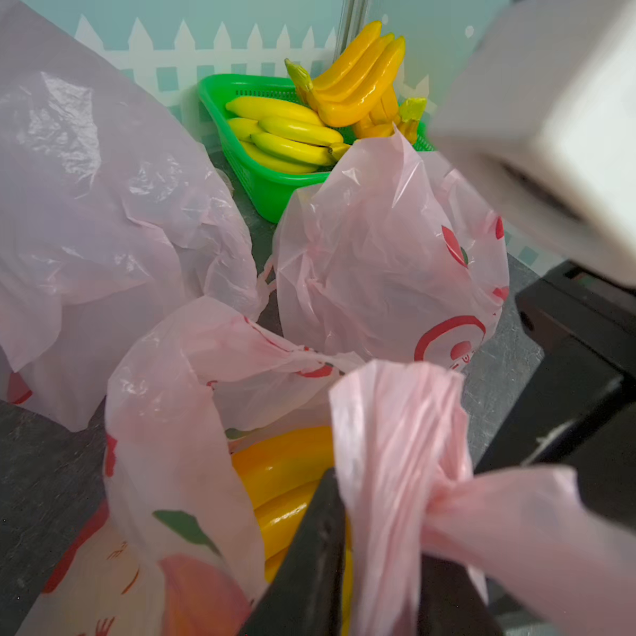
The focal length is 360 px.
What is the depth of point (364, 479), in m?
0.07
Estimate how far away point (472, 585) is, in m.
0.06
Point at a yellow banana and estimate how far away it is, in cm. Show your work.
Position in the image: (339, 113)
Edges: (326, 122), (403, 57)
Size in pixels = sqrt((403 - 326)^2 + (122 - 57)^2) = 101 px
Actual size ≈ 17.4 cm
Depth = focal length * actual size / size in pixels = 360 * 17.4 / 101 = 62.0 cm
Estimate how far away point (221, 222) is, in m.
0.27
